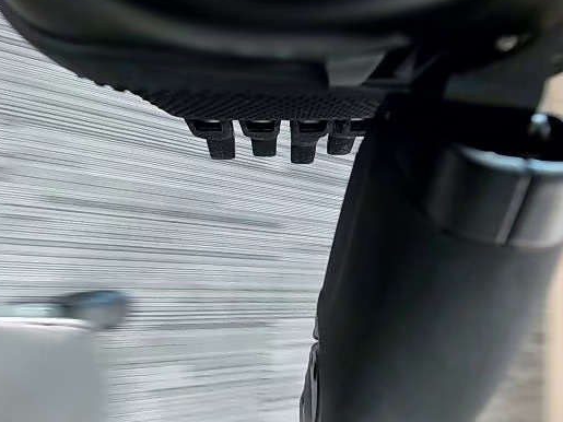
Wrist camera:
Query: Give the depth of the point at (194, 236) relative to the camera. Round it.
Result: Roughly 62 cm.
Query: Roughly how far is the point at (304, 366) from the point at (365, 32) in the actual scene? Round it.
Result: Roughly 78 cm.
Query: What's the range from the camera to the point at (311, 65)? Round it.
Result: Roughly 5 cm.
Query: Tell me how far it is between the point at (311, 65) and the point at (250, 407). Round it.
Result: Roughly 73 cm.
